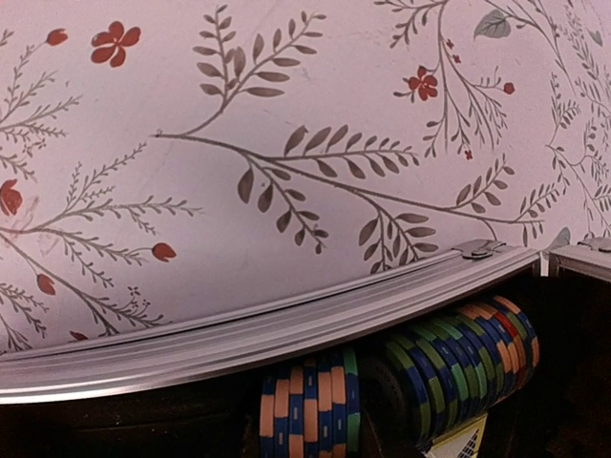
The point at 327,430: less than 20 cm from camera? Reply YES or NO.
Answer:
YES
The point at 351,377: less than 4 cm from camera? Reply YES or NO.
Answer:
NO
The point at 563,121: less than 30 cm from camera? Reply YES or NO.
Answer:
YES
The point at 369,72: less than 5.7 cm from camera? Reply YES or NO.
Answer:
NO
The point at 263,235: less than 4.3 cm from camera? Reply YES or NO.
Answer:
NO
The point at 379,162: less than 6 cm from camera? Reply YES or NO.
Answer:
NO
